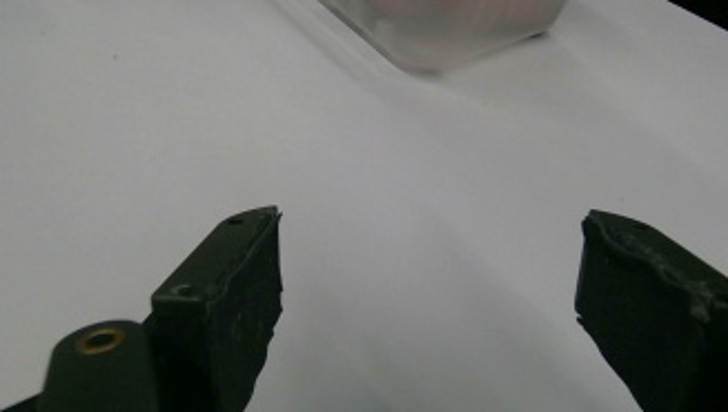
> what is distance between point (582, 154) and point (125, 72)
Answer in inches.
8.7
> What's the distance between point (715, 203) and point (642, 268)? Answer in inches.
7.6
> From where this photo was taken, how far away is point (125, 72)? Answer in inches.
8.9
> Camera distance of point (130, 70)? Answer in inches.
8.9
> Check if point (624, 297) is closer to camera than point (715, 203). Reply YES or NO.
YES
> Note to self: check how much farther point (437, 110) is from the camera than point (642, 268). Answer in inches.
6.4
